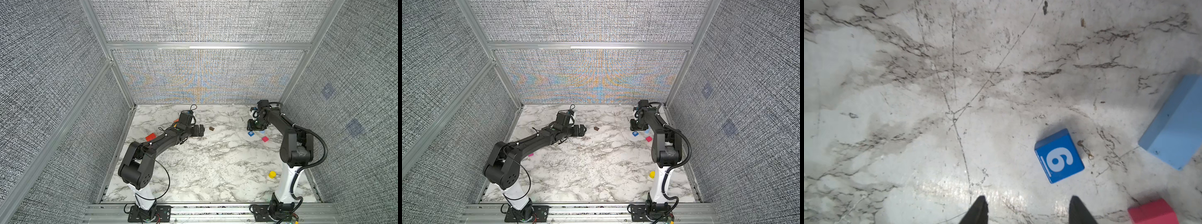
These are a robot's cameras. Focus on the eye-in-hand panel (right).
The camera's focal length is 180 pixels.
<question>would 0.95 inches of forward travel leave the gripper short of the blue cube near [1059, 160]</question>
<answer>Yes.</answer>
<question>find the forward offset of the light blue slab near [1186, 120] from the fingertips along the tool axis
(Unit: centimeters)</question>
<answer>4.5 centimeters.</answer>
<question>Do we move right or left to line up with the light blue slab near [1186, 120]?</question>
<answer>Right.</answer>
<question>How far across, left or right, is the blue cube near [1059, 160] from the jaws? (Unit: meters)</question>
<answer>Right 0.024 meters.</answer>
